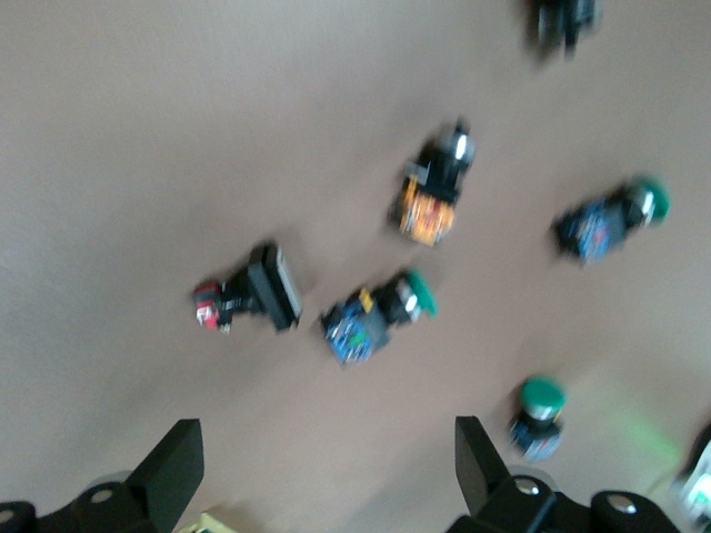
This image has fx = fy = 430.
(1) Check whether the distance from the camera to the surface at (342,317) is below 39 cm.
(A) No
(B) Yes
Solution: (B)
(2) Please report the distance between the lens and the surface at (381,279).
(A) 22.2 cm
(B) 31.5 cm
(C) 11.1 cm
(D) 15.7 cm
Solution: (B)
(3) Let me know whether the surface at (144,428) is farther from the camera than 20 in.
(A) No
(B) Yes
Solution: (A)
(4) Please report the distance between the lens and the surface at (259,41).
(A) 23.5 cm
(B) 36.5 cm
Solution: (A)
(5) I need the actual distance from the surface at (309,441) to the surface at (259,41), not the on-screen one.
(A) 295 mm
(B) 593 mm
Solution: (A)
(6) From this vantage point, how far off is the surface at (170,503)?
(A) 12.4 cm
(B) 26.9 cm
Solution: (A)
